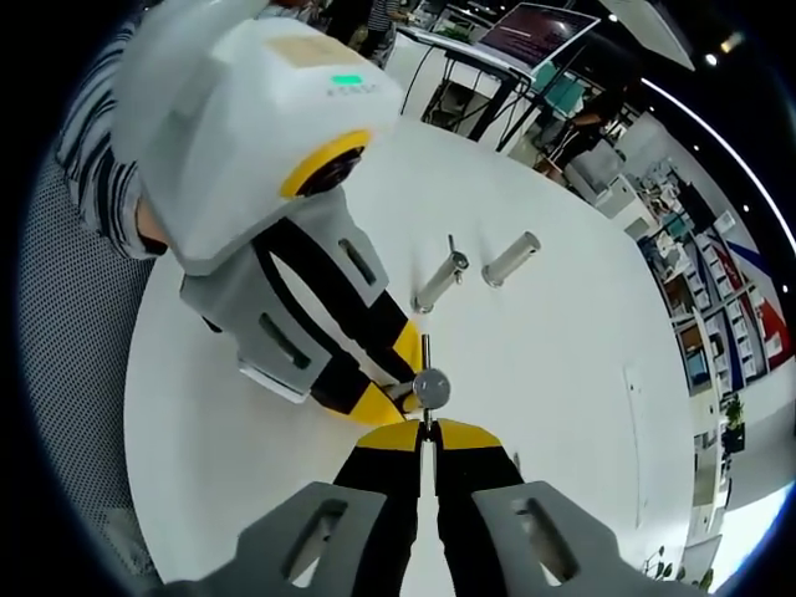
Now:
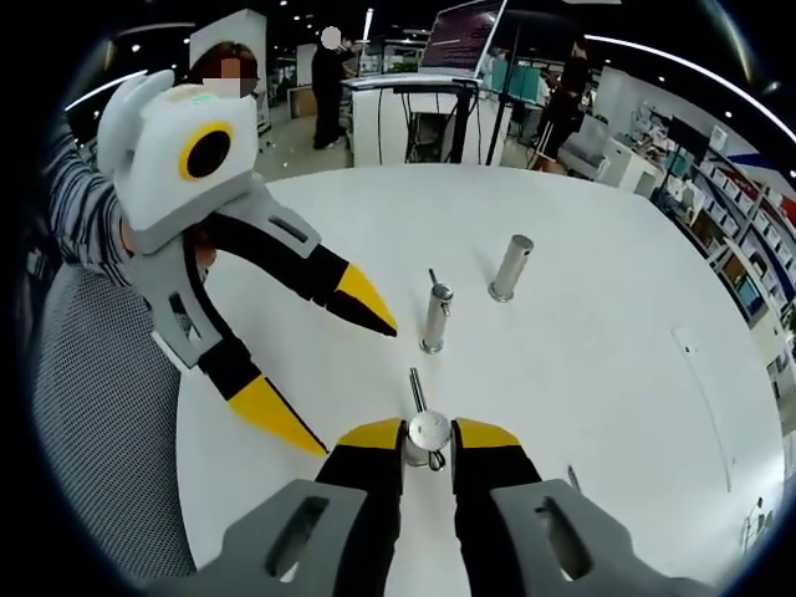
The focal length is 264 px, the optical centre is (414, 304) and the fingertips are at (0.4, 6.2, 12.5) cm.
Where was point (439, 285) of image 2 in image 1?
[457, 253]
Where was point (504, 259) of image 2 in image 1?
[508, 249]
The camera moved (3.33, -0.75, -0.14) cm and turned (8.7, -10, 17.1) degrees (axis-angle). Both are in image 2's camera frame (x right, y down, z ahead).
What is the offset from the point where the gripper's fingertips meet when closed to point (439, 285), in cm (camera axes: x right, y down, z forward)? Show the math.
In image 1: (457, 253)
Lens distortion: small
With the camera's turn undone = (457, 253) rotated by (-8.7, 10, -17.1) degrees = (492, 275)
Disparity in x = 492 - 439 = 53 px
Pixels from centre = 492 - 414 = 78 px
Depth = (focal length * move right - pixels from centre * move ahead) / disparity = (264 * 3.33 - 78 * (-0.14)) / 53 = (879.12 - (-10.92)) / 53 = 890.04 / 53 = 16.8 cm
Right of the camera = (x - centre x) * depth / focal length = (439 - 414) * 16.8 / 264 = 1.6 cm
Down from the camera = (y - centre y) * depth / focal length = (285 - 304) * 16.8 / 264 = -1.2 cm
Offset = (right, down, depth) - fingertips = (1.6, -1.2, 16.8) - (0.4, 6.2, 12.5) = (1.2, -7.4, 4.3) cm
Would closing now pinch that exact spot? no
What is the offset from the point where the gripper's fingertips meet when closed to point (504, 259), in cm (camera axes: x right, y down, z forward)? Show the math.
In image 1: (508, 249)
Lens distortion: small
With the camera's turn undone = (508, 249) rotated by (-8.7, 10, -17.1) degrees = (544, 254)
Disparity in x = 544 - 504 = 40 px
Pixels from centre = 544 - 414 = 130 px
Depth = (focal length * move right - pixels from centre * move ahead) / disparity = (264 * 3.33 - 130 * (-0.14)) / 40 = (879.12 - (-18.2)) / 40 = 897.32 / 40 = 22.4 cm
Right of the camera ≈ 8.1 cm
Down from the camera ≈ -4.0 cm
Offset = (right, down, depth) - fingertips = (8.1, -4.0, 22.4) - (0.4, 6.2, 12.5) = (7.7, -10.2, 9.9) cm
Would closing now pinch that exact spot? no
